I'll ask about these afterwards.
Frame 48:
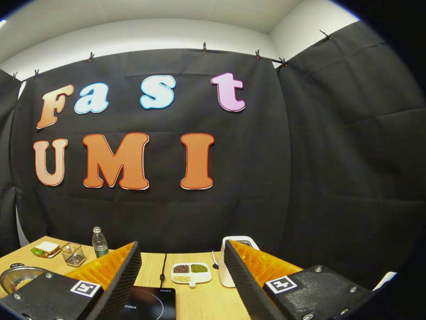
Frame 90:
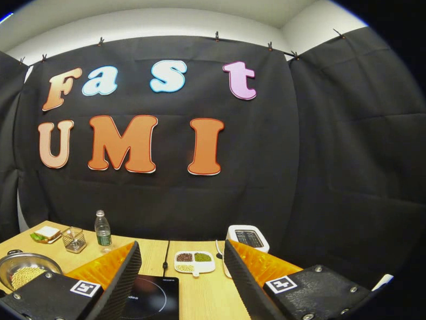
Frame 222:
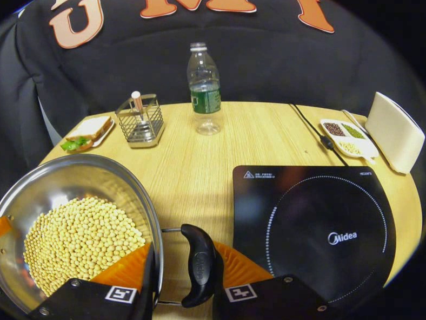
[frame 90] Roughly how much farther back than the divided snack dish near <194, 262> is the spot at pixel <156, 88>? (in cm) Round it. Approx. 23 cm
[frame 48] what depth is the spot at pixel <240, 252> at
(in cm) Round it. Approx. 12 cm
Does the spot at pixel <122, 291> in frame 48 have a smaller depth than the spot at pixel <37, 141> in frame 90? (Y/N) Y
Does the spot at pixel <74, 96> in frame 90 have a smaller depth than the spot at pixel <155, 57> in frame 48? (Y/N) Y
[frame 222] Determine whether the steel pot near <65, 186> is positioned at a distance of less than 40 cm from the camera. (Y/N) Y
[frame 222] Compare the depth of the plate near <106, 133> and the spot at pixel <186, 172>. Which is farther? The plate near <106, 133>
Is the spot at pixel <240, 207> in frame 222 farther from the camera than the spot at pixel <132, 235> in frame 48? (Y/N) N
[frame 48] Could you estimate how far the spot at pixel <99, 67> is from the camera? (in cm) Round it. Approx. 76 cm
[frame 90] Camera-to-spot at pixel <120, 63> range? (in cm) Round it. Approx. 73 cm
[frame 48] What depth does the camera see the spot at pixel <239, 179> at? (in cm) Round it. Approx. 87 cm
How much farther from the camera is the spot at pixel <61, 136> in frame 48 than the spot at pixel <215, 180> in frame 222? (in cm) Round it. 39 cm
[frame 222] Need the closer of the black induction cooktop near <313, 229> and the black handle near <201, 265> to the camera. The black handle
